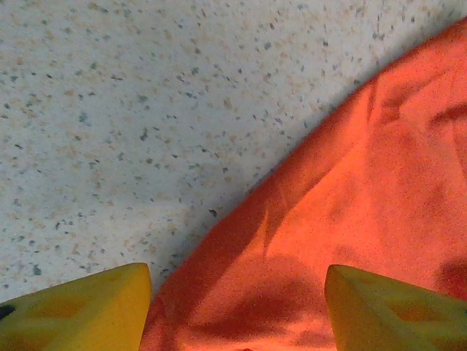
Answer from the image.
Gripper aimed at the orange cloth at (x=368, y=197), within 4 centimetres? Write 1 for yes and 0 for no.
0
